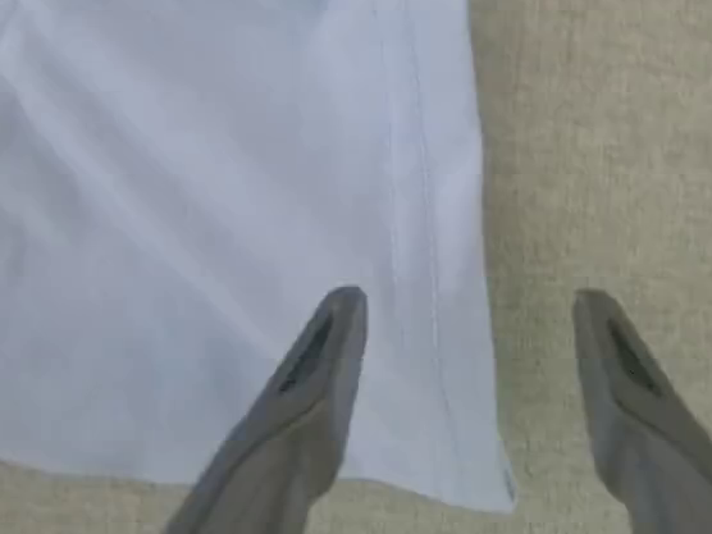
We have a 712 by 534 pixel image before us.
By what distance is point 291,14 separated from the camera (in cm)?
14.2

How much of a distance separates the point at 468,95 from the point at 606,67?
0.123ft

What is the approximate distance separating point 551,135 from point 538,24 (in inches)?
1.03

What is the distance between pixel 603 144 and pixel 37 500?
0.528ft

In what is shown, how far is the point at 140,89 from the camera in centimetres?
14.5

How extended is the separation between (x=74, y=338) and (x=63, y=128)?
0.047 m

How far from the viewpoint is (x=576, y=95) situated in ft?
0.470

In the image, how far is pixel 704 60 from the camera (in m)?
0.139

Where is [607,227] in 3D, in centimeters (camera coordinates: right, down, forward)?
(6.1, -0.9, 14.8)

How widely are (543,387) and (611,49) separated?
84mm

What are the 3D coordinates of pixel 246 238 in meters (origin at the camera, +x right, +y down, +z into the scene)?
(-0.024, -0.006, 0.148)

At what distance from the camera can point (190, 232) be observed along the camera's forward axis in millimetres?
149

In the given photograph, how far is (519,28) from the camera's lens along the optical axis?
142mm

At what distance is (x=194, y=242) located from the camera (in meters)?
0.149

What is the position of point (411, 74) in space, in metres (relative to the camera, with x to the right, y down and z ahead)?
(0.012, -0.042, 0.136)

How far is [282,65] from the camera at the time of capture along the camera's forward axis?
0.143m

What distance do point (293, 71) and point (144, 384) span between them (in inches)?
3.10

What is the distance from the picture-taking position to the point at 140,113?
0.146 meters
